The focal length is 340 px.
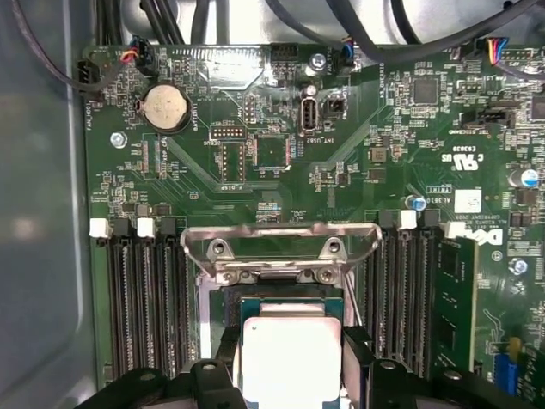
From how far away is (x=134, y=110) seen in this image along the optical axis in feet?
0.533

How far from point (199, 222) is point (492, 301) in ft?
0.506

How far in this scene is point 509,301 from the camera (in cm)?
17.3

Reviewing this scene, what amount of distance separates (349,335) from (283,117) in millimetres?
103

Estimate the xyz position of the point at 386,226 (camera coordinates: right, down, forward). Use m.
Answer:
(0.052, 0.010, 0.155)

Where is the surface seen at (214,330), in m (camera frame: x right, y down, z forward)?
(-0.029, 0.063, 0.168)

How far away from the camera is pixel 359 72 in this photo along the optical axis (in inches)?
6.49

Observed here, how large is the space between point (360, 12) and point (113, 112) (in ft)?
0.442

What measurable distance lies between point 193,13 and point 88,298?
0.154 meters

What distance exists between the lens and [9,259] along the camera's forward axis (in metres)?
0.118

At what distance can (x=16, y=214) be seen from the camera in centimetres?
12.2

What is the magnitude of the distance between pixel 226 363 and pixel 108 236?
79mm

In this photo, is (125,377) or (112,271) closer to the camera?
(125,377)

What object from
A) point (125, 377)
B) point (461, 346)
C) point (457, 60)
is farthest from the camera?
point (457, 60)

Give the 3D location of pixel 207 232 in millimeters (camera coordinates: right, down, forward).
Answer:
(-32, 14, 167)

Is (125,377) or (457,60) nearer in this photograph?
(125,377)

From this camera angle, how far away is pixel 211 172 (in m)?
0.166

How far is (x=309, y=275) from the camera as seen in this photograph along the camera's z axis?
165 mm

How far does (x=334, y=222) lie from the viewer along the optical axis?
16.9 centimetres

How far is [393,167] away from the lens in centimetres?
16.8

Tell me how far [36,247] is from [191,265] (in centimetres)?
6.5

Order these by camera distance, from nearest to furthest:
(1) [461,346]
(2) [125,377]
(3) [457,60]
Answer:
(2) [125,377] → (1) [461,346] → (3) [457,60]

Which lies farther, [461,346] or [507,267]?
[507,267]
